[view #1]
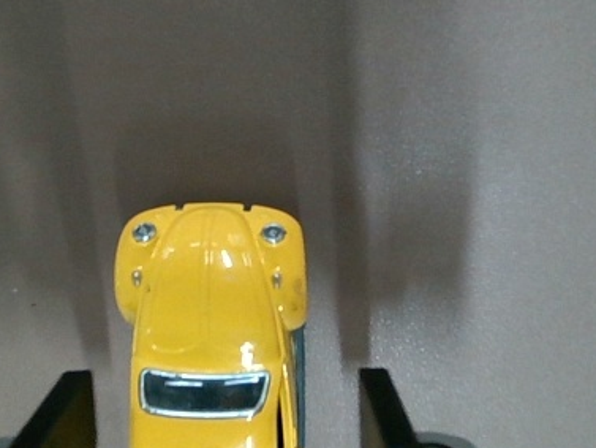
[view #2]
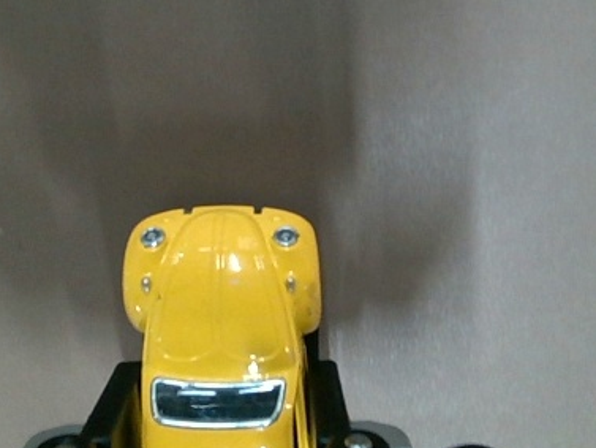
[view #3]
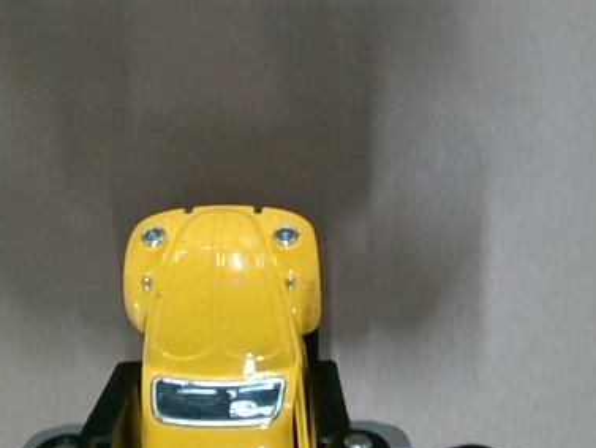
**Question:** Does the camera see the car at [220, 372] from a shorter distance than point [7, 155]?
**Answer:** Yes

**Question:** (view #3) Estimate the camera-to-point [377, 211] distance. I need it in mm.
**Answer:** 158 mm

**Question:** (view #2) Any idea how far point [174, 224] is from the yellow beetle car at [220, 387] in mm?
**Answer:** 35 mm

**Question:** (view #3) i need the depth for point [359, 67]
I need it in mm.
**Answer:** 148 mm

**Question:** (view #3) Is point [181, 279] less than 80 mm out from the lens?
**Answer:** No

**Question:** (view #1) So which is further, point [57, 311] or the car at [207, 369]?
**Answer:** Point [57, 311]

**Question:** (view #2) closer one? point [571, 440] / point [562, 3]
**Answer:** Point [562, 3]

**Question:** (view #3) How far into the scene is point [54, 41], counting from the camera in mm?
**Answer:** 147 mm

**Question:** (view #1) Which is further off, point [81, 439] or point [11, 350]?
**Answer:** Point [11, 350]

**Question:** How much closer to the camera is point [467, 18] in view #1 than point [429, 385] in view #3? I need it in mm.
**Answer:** 29 mm

